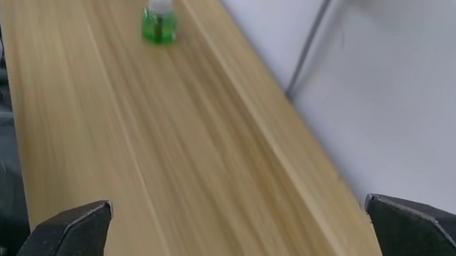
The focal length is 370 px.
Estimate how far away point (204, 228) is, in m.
0.32
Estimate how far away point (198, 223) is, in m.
0.32
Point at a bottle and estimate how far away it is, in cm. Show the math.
Pixel: (160, 21)
Edges: (145, 8), (173, 8)
Span in pixels = 173 - 145 = 28 px
Physical span ≈ 3.3 cm
Depth = focal length × physical span / span in pixels = 370 × 3.3 / 28 = 43.6 cm
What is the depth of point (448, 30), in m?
0.25
